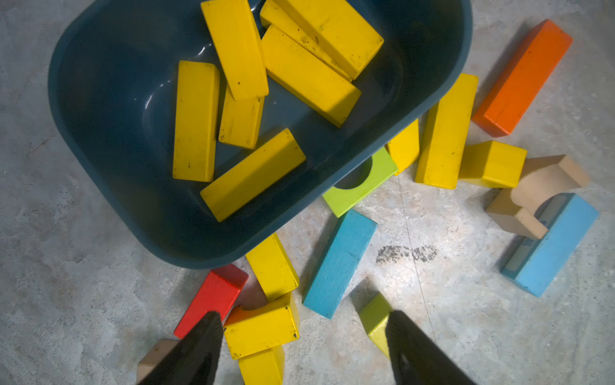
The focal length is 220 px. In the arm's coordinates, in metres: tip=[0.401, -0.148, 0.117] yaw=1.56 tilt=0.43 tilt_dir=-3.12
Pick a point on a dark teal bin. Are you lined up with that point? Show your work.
Dark teal bin: pixel (120, 50)
Where the gripper would land: (306, 248)
Offset right in the image ≈ -0.125 m
Offset up in the image ≈ 0.142 m
Image right, in the arm's axes = (cos(yaw), sin(yaw)) = (cos(1.56), sin(1.56)) = (0.011, 1.000)
Image up, in the arm's axes = (-sin(yaw), cos(yaw)) = (-1.000, 0.011)
Move = offset right * image right + offset up * image up = -0.125 * (0.011, 1.000) + 0.142 * (-1.000, 0.011) = (-0.143, -0.123) m
Target = tip + move = (0.401, -0.148) + (-0.143, -0.123) = (0.258, -0.271) m
Length of the move = sqrt((-0.143)^2 + (-0.123)^2) = 0.189 m
Lined up (within 0.02 m)? 0.189 >= 0.02, so no
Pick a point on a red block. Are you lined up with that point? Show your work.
Red block: pixel (225, 281)
Where the gripper would land: (306, 248)
Offset right in the image ≈ -0.065 m
Offset up in the image ≈ -0.017 m
Image right, in the arm's axes = (cos(yaw), sin(yaw)) = (cos(1.56), sin(1.56)) = (0.011, 1.000)
Image up, in the arm's axes = (-sin(yaw), cos(yaw)) = (-1.000, 0.011)
Move = offset right * image right + offset up * image up = -0.065 * (0.011, 1.000) + (-0.017) * (-1.000, 0.011) = (0.016, -0.065) m
Target = tip + move = (0.401, -0.148) + (0.016, -0.065) = (0.417, -0.213) m
Length of the move = sqrt(0.016^2 + (-0.065)^2) = 0.067 m
Lined up (within 0.02 m)? 0.067 >= 0.02, so no
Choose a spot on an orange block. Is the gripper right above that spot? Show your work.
Orange block: pixel (545, 44)
Where the gripper would land: (306, 248)
Offset right in the image ≈ 0.199 m
Offset up in the image ≈ 0.161 m
Image right, in the arm's axes = (cos(yaw), sin(yaw)) = (cos(1.56), sin(1.56)) = (0.011, 1.000)
Image up, in the arm's axes = (-sin(yaw), cos(yaw)) = (-1.000, 0.011)
Move = offset right * image right + offset up * image up = 0.199 * (0.011, 1.000) + 0.161 * (-1.000, 0.011) = (-0.159, 0.201) m
Target = tip + move = (0.401, -0.148) + (-0.159, 0.201) = (0.242, 0.053) m
Length of the move = sqrt((-0.159)^2 + 0.201^2) = 0.256 m
Lined up (within 0.02 m)? 0.256 >= 0.02, so no
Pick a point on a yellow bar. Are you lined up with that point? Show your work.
Yellow bar: pixel (199, 75)
Where the gripper would land: (306, 248)
Offset right in the image ≈ -0.084 m
Offset up in the image ≈ 0.138 m
Image right, in the arm's axes = (cos(yaw), sin(yaw)) = (cos(1.56), sin(1.56)) = (0.011, 1.000)
Image up, in the arm's axes = (-sin(yaw), cos(yaw)) = (-1.000, 0.011)
Move = offset right * image right + offset up * image up = -0.084 * (0.011, 1.000) + 0.138 * (-1.000, 0.011) = (-0.139, -0.082) m
Target = tip + move = (0.401, -0.148) + (-0.139, -0.082) = (0.262, -0.230) m
Length of the move = sqrt((-0.139)^2 + (-0.082)^2) = 0.161 m
Lined up (within 0.02 m)? 0.161 >= 0.02, so no
